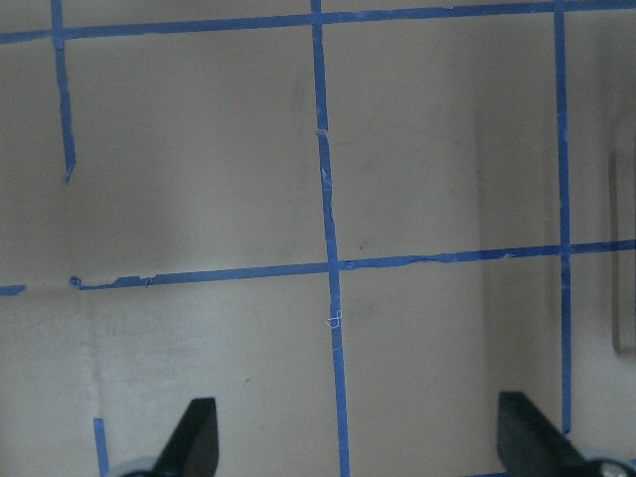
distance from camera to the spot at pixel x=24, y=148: 44 centimetres.
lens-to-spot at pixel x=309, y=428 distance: 47 centimetres.
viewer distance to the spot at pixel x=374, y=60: 44 centimetres.
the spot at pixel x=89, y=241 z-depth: 45 centimetres.
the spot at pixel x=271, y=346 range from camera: 46 centimetres.
